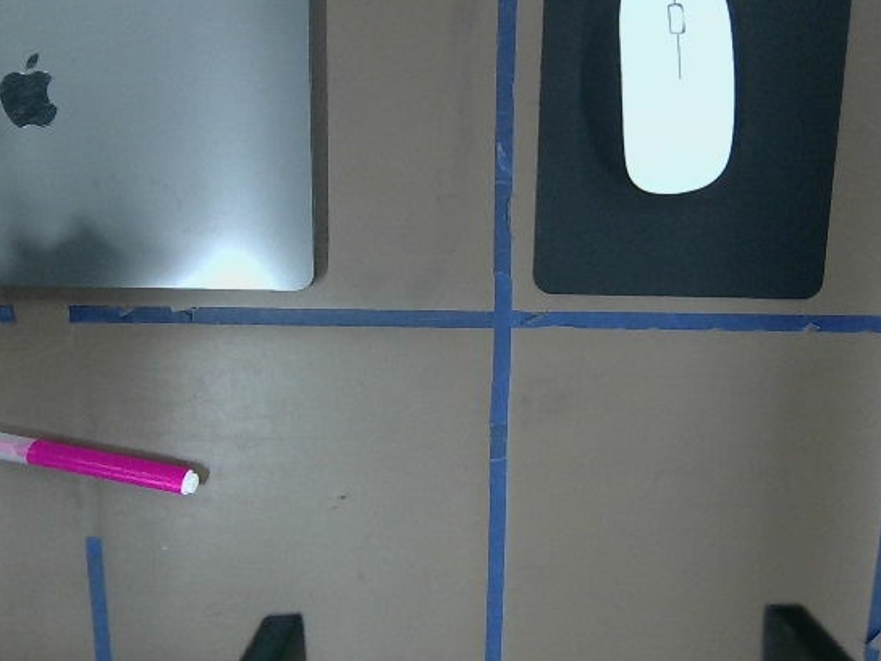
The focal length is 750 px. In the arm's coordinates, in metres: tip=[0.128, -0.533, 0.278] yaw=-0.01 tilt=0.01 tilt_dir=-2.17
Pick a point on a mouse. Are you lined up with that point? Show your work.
Mouse: at (673, 12)
Spot straight below the gripper: (498, 395)
Offset right in the picture ≈ 0.091 m
Offset up in the picture ≈ 0.202 m
Picture right, in the arm's axes = (cos(yaw), sin(yaw)) = (cos(-0.01), sin(-0.01)) = (1.000, -0.010)
Picture up, in the arm's axes = (-sin(yaw), cos(yaw)) = (0.010, 1.000)
Move = offset right × picture right + offset up × picture up = 0.091 × (1.000, -0.010) + 0.202 × (0.010, 1.000) = (0.093, 0.201) m
Target = tip + move = (0.128, -0.533) + (0.093, 0.201) = (0.221, -0.332) m
Length of the move = √(0.093² + 0.201²) = 0.221 m
Lined up (within 0.02 m)? 0.221 ≥ 0.02, so no
